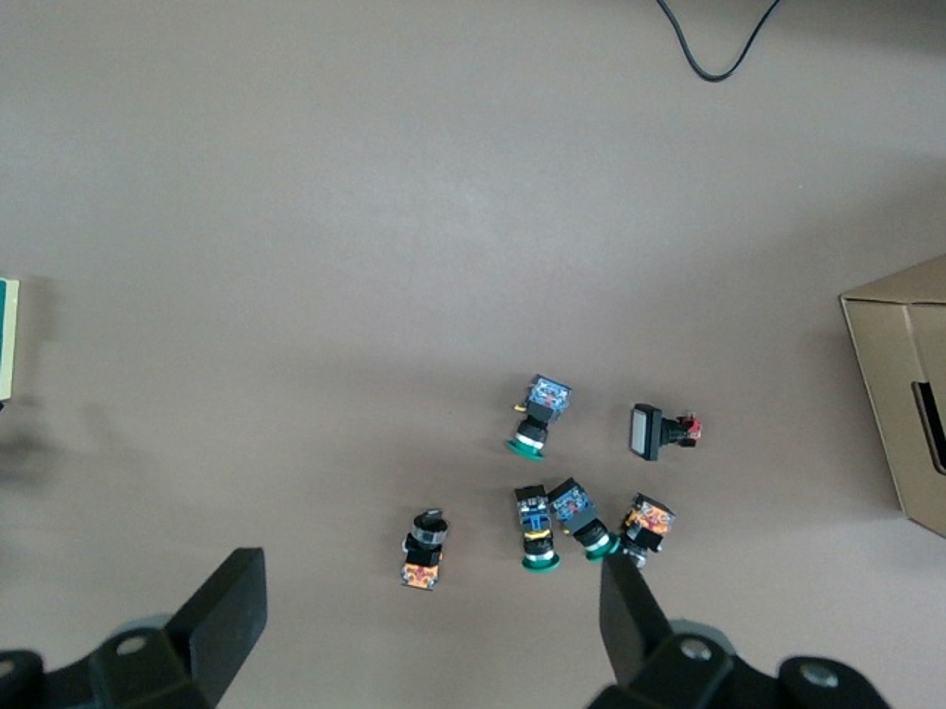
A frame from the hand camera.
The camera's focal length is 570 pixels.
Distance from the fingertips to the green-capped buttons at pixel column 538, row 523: 40.9 cm.
